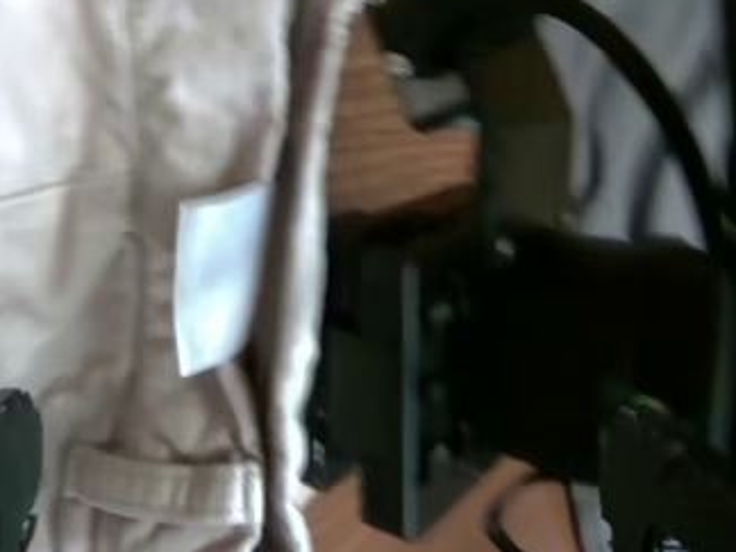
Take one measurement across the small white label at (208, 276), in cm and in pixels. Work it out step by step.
Actual size ≈ 2.2 cm
Opposite edges: (175, 273), (256, 282)
Apparent size = √((256 - 175)² + (282 - 273)²) = 81 px
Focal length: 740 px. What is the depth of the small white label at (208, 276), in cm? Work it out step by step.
Depth = focal length · actual size / apparent size = 740 · 2.2 / 81 = 20.1 cm
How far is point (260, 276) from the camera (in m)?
0.20
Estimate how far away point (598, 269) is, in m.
0.16
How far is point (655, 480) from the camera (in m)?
0.08
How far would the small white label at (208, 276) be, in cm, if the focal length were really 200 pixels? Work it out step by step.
Depth = focal length · actual size / apparent size = 200 · 2.2 / 81 = 5.4 cm
